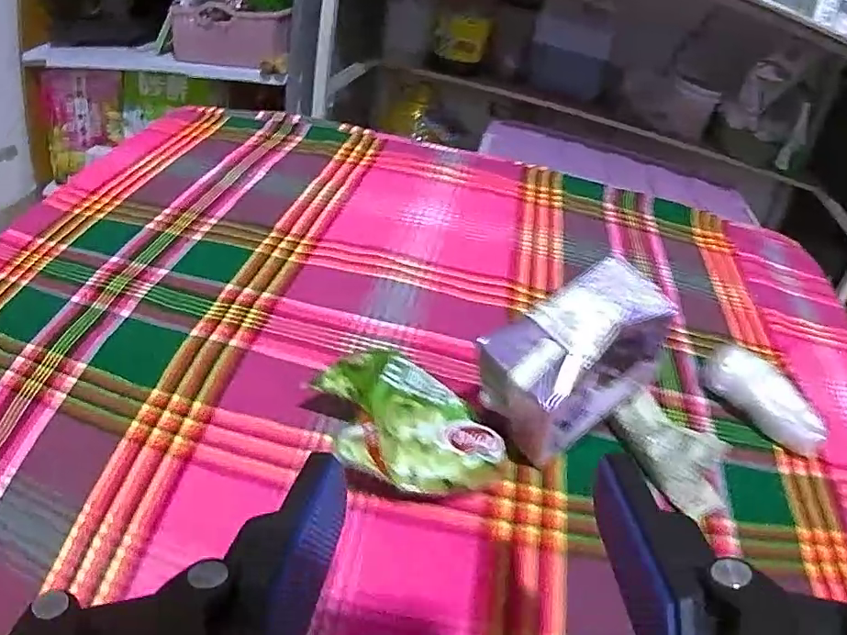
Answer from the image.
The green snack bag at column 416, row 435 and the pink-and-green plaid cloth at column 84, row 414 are 13.9 cm apart.
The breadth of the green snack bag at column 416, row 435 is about 4.0 cm.
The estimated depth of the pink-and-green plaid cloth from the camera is 18.8 cm.
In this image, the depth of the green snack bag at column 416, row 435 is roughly 19.0 cm.
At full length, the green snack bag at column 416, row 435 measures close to 6.9 cm.
